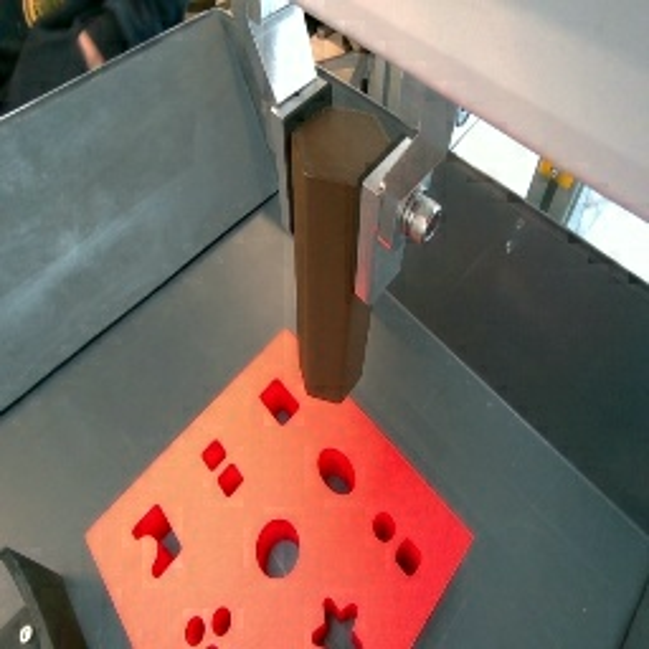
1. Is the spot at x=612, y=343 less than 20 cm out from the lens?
no
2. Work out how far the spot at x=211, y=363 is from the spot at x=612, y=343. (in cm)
39.4 cm
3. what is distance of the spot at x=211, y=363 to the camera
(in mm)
463 mm
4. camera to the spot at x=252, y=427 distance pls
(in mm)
369 mm
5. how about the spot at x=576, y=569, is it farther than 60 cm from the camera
no
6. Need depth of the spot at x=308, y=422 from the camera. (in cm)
36.9 cm
